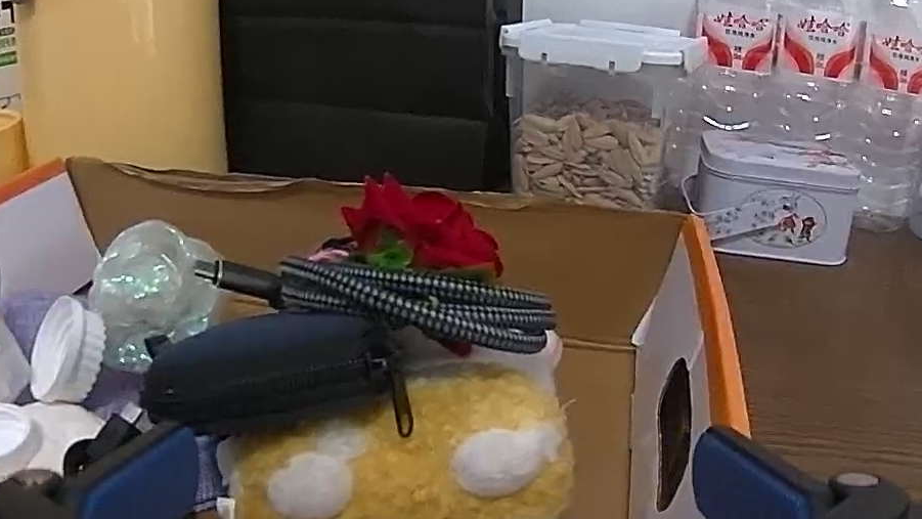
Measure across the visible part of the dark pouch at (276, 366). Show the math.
Actual span ≈ 3.0 cm
Edges: (276, 312), (276, 425)
Span in pixels = 425 - 312 = 113 px
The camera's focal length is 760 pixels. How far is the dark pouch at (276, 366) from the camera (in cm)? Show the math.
Distance from the camera = focal length * actual span / span in pixels = 760 * 3.0 / 113 = 20.2 cm
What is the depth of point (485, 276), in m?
0.214
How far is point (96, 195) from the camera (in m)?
0.385
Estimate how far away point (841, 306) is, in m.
0.402
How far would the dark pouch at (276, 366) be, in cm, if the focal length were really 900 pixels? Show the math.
Distance from the camera = focal length * actual span / span in pixels = 900 * 3.0 / 113 = 23.9 cm
